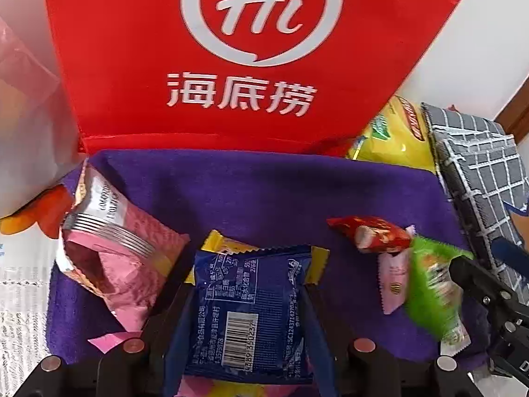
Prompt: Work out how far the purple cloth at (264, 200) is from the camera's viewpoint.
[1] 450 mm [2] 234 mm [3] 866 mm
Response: [2] 234 mm

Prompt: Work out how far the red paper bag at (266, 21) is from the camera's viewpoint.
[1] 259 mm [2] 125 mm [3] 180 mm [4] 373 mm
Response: [2] 125 mm

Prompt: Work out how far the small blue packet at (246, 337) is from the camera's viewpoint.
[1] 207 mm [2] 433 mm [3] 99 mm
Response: [3] 99 mm

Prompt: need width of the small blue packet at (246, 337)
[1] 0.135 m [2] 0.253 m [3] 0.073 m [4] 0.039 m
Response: [4] 0.039 m

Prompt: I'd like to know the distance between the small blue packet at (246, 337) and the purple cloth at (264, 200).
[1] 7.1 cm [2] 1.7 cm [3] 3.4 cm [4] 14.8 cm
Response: [4] 14.8 cm

